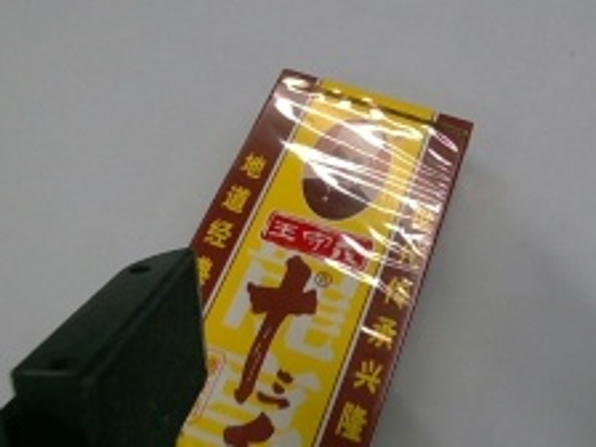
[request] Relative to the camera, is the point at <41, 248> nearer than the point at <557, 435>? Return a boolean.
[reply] False
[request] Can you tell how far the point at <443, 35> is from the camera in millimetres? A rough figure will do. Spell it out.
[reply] Two hundred ten millimetres
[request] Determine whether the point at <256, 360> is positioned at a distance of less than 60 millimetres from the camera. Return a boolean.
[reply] False
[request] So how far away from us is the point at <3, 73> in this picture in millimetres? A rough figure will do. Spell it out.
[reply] Two hundred twelve millimetres
